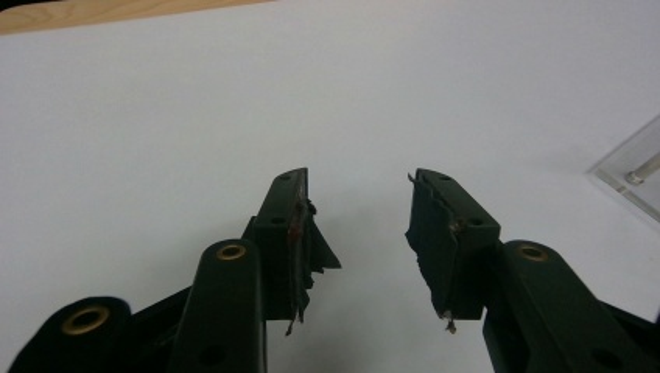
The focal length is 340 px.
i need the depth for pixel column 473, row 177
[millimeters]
Somewhere near 179 millimeters.
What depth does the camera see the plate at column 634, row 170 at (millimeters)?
Around 186 millimeters.
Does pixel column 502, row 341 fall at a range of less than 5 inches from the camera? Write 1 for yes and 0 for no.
1
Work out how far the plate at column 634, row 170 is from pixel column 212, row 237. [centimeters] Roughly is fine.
That's roughly 23 centimeters.
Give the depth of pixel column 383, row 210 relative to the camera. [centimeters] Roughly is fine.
Roughly 17 centimeters.
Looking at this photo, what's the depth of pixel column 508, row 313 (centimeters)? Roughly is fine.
The depth is 7 centimeters.
